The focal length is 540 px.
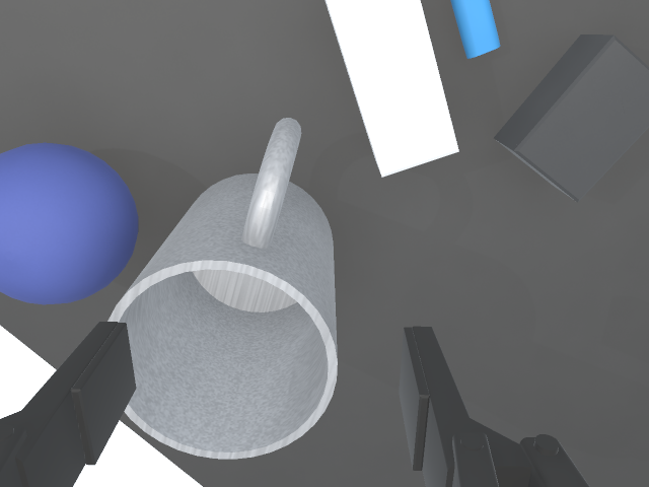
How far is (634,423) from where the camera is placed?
308 millimetres

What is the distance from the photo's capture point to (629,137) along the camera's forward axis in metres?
0.22

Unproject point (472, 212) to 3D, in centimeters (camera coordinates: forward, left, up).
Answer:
(26.1, -7.2, 1.5)

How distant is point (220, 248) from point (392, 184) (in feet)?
0.37

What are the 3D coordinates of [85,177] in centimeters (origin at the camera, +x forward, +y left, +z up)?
(20.8, 9.3, 2.6)

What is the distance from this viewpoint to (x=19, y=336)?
0.29 metres

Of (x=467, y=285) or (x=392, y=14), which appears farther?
(x=467, y=285)

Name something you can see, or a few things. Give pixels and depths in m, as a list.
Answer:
- ball (62, 223): 0.199 m
- mug (236, 329): 0.259 m
- block (394, 80): 0.205 m
- plug (476, 26): 0.221 m

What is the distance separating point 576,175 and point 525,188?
3.5 cm

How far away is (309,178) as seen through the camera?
0.835 ft

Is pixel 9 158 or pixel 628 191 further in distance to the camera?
pixel 628 191

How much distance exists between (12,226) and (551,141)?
0.684 feet

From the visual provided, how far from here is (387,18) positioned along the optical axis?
0.20 m

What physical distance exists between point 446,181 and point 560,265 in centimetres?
7.5

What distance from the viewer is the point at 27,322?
284mm

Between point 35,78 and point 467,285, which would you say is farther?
point 467,285

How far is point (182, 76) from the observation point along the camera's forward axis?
238 mm

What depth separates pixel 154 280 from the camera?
161 mm
